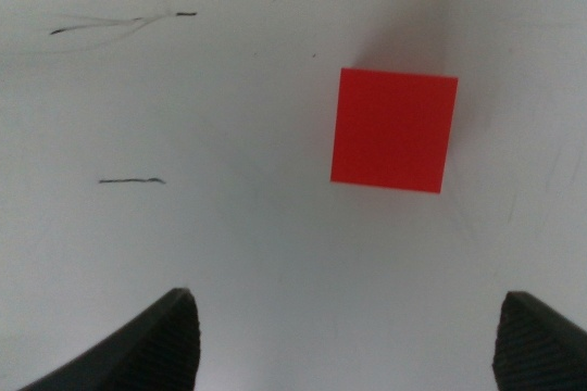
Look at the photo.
Prompt: to reach the red cube the gripper should move how much each direction in its frame
Response: right 2.3 centimetres, up 2.5 centimetres and forward 10.1 centimetres

